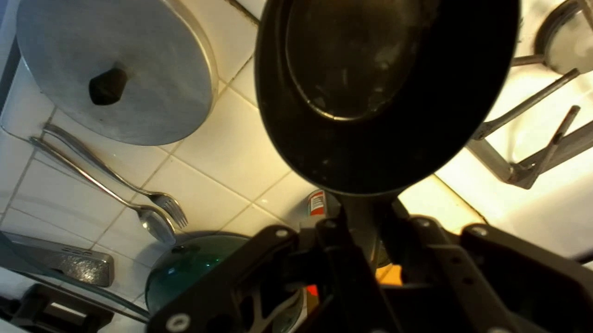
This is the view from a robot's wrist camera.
Work out how far the fork at (168, 206) is from the camera's viewpoint.
Options: 0.202 m | 0.420 m
=> 0.420 m
Work out how far the lid at (153, 97) is from the camera's viewpoint.
Options: 0.295 m | 0.149 m
=> 0.295 m
Work out how far the tiled counter at (213, 171) is from the camera's viewpoint.
Options: 0.385 m | 0.607 m
=> 0.385 m
Work out how far the point at (5, 203) is from the camera's viewpoint.
Options: 0.203 m | 0.430 m
=> 0.430 m
Work out how far the point at (323, 138) is from the camera's viewpoint.
Options: 0.156 m | 0.098 m
=> 0.156 m
Work out how far the point at (170, 105) is from the camera's viewpoint.
Options: 0.166 m | 0.300 m | 0.541 m | 0.092 m
=> 0.300 m
